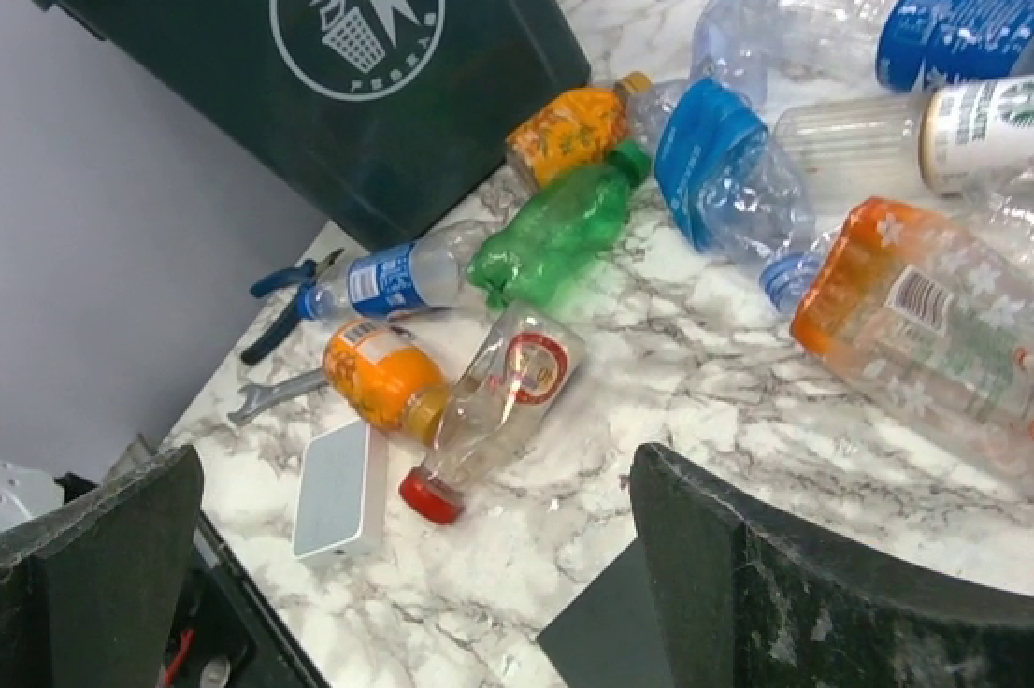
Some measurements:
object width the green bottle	6 centimetres.
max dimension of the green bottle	16 centimetres.
